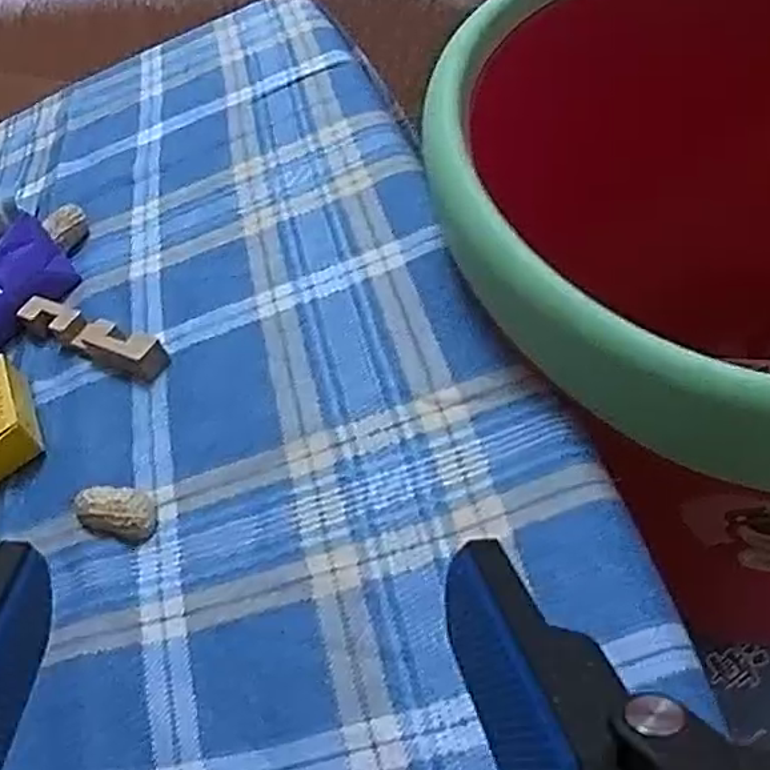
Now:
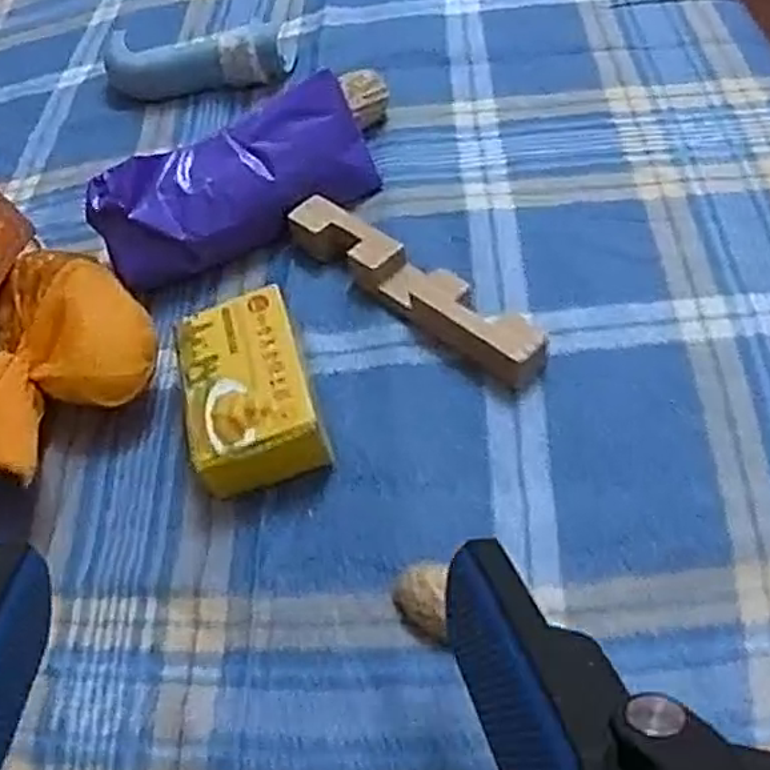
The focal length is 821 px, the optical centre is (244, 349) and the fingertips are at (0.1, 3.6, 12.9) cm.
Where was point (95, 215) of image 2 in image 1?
out of view
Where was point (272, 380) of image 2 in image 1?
out of view
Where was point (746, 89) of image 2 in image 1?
[337, 131]
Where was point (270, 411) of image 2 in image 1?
out of view
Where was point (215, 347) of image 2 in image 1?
out of view
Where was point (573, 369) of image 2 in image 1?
[185, 357]
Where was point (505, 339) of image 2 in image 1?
[133, 349]
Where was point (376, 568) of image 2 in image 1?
[67, 502]
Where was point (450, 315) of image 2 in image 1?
[103, 345]
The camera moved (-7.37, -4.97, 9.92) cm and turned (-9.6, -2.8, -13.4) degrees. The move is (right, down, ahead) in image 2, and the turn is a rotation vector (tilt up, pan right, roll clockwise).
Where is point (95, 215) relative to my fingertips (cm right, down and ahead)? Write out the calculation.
Same point in image 1: out of view, so can't triangulate
Depth by eye: about 20.7 cm
Right of the camera: about -3.9 cm
Down from the camera: about -3.5 cm
From the fingertips = (right, down, depth) - fingertips = (-3.9, -3.5, 20.7) - (0.1, 3.6, 12.9) = (-4.0, -7.1, 7.8) cm
Is that point where the fingertips would close? no
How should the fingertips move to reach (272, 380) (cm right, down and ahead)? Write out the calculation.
Same point in image 1: out of view, so can't triangulate
Depth by eye: about 17.0 cm
Right of the camera = (x - centre x) * depth / focal length = (272 - 244) * 17.0 / 821 = 0.6 cm
Down from the camera = (y - centre y) * depth / focal length = (380 - 349) * 17.0 / 821 = 0.6 cm
From the fingertips = (right, down, depth) - fingertips = (0.6, 0.6, 17.0) - (0.1, 3.6, 12.9) = (0.5, -3.0, 4.1) cm
Is that point where the fingertips would close? no
